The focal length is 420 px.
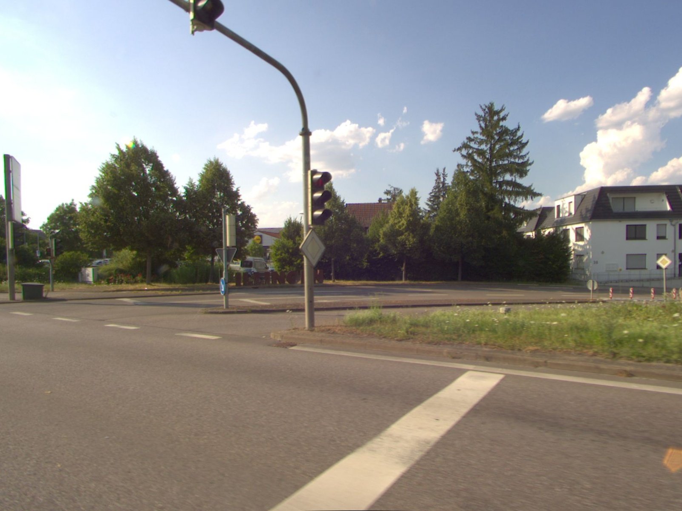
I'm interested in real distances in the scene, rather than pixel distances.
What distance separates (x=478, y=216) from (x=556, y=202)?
67.3 ft

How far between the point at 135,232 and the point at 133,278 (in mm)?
9811

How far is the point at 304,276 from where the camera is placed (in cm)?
3375

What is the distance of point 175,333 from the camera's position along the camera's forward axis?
9.77 meters

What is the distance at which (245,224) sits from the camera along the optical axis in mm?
32864

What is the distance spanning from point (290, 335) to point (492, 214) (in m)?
36.8

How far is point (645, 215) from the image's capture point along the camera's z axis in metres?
41.7

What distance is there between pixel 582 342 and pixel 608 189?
45.1m

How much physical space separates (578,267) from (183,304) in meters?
43.0

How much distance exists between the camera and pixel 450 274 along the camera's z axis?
40.6 metres

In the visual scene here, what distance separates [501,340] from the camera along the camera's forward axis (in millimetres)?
6993

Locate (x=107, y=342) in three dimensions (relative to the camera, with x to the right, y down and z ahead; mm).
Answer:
(-4767, 1718, 8702)

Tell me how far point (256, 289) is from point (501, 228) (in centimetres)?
2380

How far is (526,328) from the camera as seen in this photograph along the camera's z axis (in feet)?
25.5

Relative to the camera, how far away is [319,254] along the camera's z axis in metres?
9.35

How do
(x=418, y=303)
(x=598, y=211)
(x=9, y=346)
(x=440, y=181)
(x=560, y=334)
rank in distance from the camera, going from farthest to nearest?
(x=440, y=181), (x=598, y=211), (x=418, y=303), (x=9, y=346), (x=560, y=334)

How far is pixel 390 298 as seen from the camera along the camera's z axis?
23877 millimetres

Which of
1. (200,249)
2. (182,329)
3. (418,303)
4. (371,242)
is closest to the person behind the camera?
(182,329)

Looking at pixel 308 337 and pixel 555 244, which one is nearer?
pixel 308 337

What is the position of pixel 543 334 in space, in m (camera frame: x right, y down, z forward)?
(3.52, 1.32, 7.12)

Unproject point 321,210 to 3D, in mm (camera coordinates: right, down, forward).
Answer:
(-401, -900, 8803)

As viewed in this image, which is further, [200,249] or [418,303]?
[200,249]

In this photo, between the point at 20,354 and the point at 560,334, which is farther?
the point at 20,354
